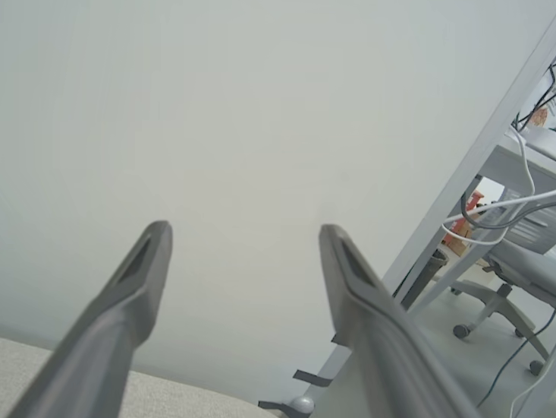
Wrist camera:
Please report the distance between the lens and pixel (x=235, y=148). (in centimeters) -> 38.5 cm
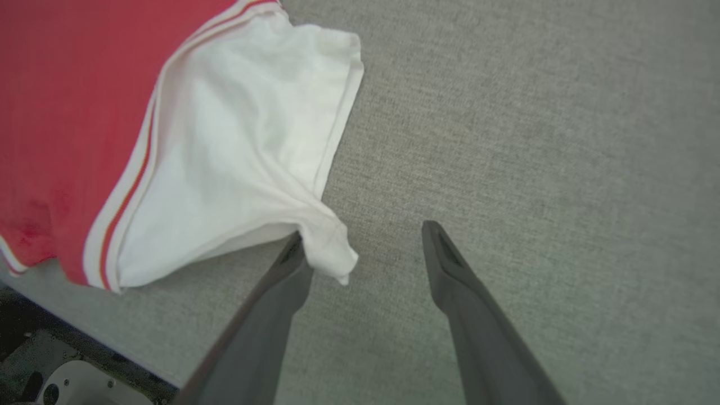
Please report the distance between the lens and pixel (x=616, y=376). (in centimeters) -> 10.4 cm
